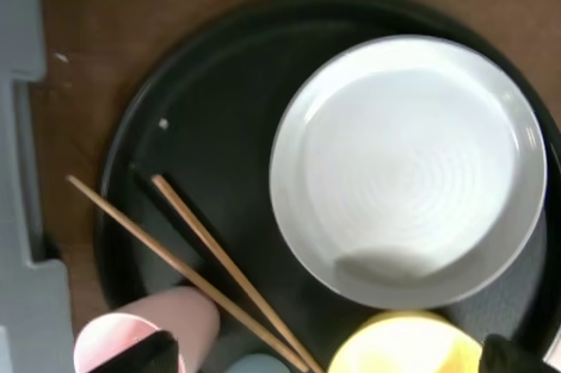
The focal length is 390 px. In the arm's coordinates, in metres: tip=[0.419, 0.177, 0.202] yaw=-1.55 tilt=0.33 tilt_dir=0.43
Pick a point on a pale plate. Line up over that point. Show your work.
Pale plate: pixel (407, 171)
Spot straight below the gripper: (363, 223)
Offset right in the image ~ 0.032 m
Offset up in the image ~ 0.039 m
Image right, in the arm's axes = (cos(yaw), sin(yaw)) = (cos(-1.55), sin(-1.55)) = (0.021, -1.000)
Image up, in the arm's axes = (-sin(yaw), cos(yaw)) = (1.000, 0.021)
Move = offset right * image right + offset up * image up = 0.032 * (0.021, -1.000) + 0.039 * (1.000, 0.021) = (0.040, -0.031) m
Target = tip + move = (0.419, 0.177) + (0.040, -0.031) = (0.459, 0.146) m
Length of the move = sqrt(0.040**2 + (-0.031)**2) = 0.051 m
Lined up before the move (within 0.02 m)? 0.051 >= 0.02, so no
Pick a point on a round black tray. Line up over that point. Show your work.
Round black tray: pixel (187, 130)
Spot straight below the gripper: (363, 223)
Offset right in the image ~ -0.138 m
Offset up in the image ~ 0.070 m
Image right, in the arm's axes = (cos(yaw), sin(yaw)) = (cos(-1.55), sin(-1.55)) = (0.021, -1.000)
Image up, in the arm's axes = (-sin(yaw), cos(yaw)) = (1.000, 0.021)
Move = offset right * image right + offset up * image up = -0.138 * (0.021, -1.000) + 0.070 * (1.000, 0.021) = (0.067, 0.139) m
Target = tip + move = (0.419, 0.177) + (0.067, 0.139) = (0.486, 0.316) m
Length of the move = sqrt(0.067**2 + 0.139**2) = 0.154 m
Lined up before the move (within 0.02 m)? 0.154 >= 0.02, so no
